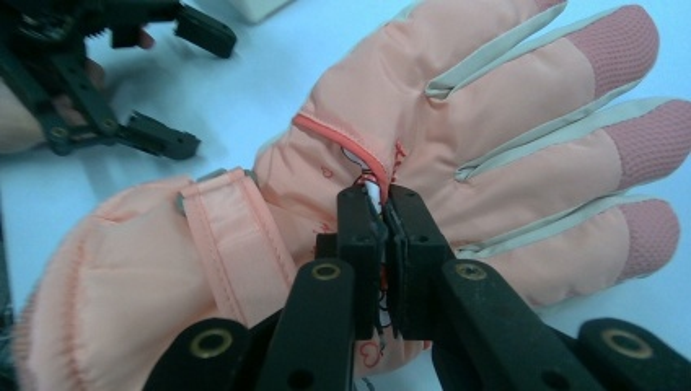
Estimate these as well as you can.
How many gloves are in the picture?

There is one glove.

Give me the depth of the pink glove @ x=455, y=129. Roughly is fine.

5 in

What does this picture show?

A black gripper is closed on a padded pink glove that lies on a pale surface, with another black gripper off to the upper left.

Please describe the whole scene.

A puffy peach-pink glove with textured darker pink fingertips and a strap at the wrist lies on a light bluish-white surface. The black jaws of a gripper reach in from the bottom and meet at the middle of the glove, near some red trim. At the upper left is another black gripper, with part of a person's hand beside it.

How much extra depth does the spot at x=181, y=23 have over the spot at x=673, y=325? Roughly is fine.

4 in

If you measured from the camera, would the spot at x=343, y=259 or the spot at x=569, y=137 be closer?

the spot at x=343, y=259

